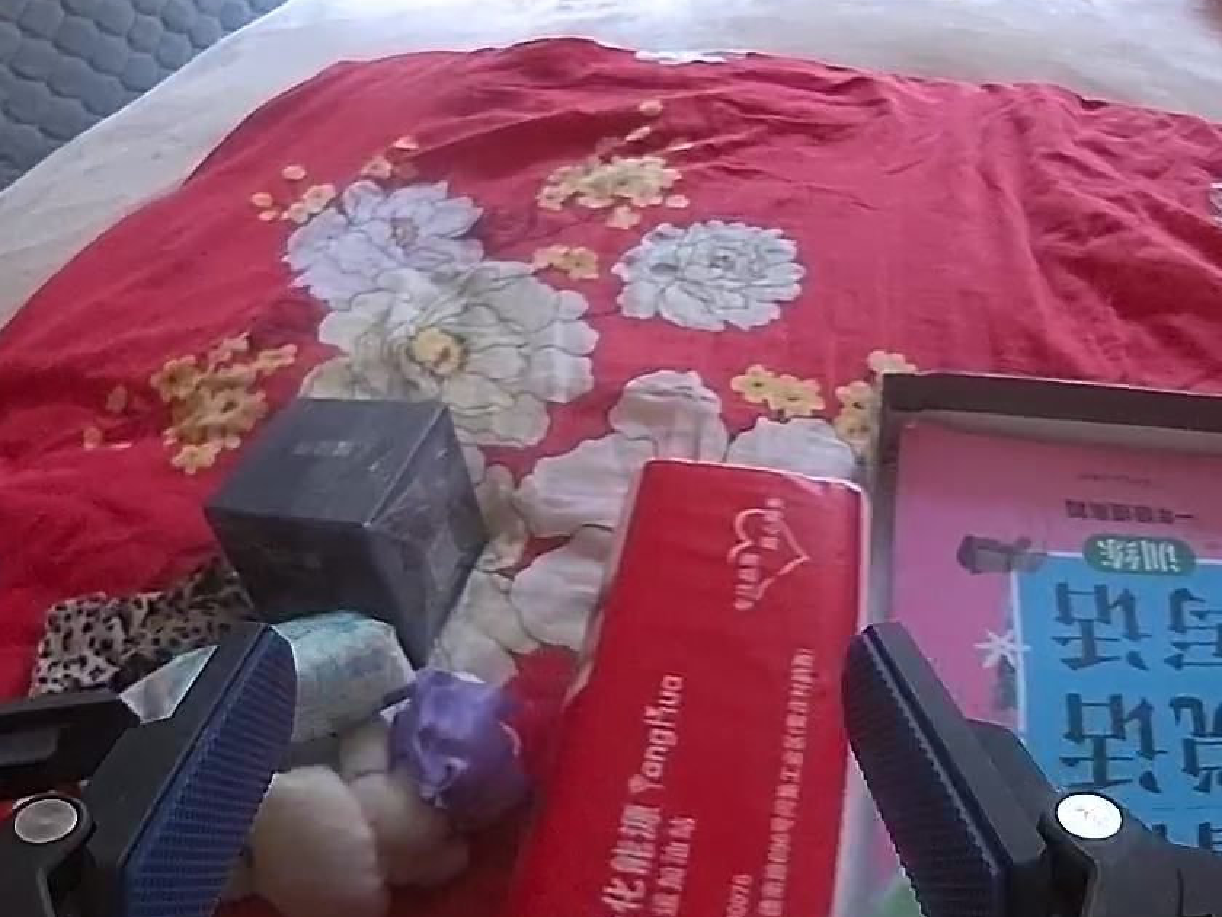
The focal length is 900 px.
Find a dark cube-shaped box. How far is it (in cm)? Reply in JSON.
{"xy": [346, 507], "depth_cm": 29.8}
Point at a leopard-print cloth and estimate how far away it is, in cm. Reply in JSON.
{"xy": [96, 638], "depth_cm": 32.7}
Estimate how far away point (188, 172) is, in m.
0.701
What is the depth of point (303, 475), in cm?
31.9
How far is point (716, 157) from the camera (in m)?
0.586
